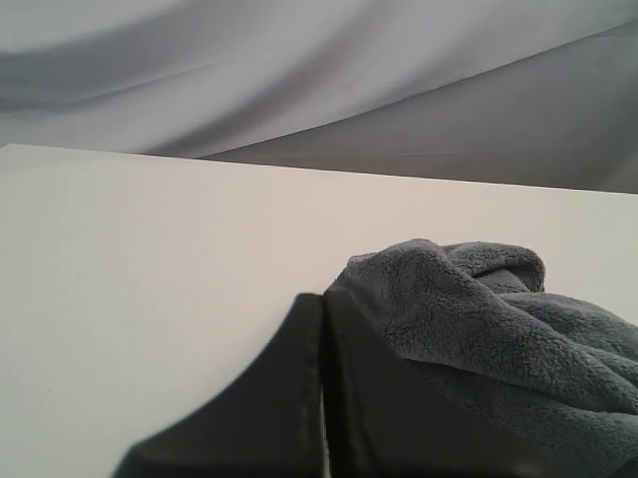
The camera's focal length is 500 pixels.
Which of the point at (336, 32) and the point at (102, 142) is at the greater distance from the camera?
The point at (102, 142).
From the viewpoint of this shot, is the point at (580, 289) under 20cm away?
no
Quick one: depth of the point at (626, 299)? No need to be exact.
About 46cm from the camera.
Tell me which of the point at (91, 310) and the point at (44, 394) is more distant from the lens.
I'd go with the point at (91, 310).
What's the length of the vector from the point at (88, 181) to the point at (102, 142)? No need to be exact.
Just about 51cm.
